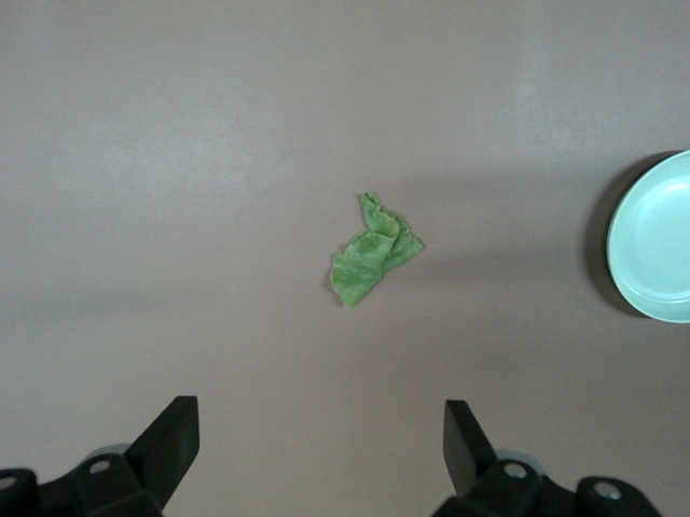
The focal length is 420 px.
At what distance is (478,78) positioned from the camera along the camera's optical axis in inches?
17.52

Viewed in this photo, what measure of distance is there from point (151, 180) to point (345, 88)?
23.5 cm

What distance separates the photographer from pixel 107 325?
1.625ft

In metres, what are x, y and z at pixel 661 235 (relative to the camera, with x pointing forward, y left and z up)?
(0.478, -0.362, 0.032)

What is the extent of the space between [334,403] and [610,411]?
356 millimetres

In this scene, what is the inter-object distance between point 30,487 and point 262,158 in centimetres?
39.8

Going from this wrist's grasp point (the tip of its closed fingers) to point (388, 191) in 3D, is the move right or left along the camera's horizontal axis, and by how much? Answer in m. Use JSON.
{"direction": "right", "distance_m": 0.055}

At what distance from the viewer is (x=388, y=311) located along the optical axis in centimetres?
49.9

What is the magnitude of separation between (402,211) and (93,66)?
14.30 inches

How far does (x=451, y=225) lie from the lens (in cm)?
47.9

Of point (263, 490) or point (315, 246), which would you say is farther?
point (263, 490)

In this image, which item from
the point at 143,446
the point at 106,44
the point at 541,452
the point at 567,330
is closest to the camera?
the point at 143,446

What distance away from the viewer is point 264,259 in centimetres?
48.3

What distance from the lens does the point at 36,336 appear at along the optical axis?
49.6 cm

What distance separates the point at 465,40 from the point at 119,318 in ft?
1.640

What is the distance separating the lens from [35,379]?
0.508m

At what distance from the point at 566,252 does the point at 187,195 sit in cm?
44.1

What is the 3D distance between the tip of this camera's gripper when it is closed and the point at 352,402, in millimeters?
377

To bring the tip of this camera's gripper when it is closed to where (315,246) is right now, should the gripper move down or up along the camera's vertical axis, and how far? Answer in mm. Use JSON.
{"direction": "up", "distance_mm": 82}

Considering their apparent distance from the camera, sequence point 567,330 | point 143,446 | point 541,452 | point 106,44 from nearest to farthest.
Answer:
point 143,446 → point 106,44 → point 567,330 → point 541,452

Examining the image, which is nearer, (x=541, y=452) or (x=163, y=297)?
(x=163, y=297)

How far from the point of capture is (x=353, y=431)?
1.745 feet

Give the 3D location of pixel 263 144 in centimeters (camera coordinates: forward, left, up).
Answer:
(45.5, 9.3, 12.9)

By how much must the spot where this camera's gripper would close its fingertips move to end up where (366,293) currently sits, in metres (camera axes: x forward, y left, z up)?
(0.321, -0.031, 0.027)

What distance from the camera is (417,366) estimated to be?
0.515m

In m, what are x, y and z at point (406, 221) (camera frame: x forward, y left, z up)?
(0.477, -0.067, 0.048)

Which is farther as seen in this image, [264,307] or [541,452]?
[541,452]
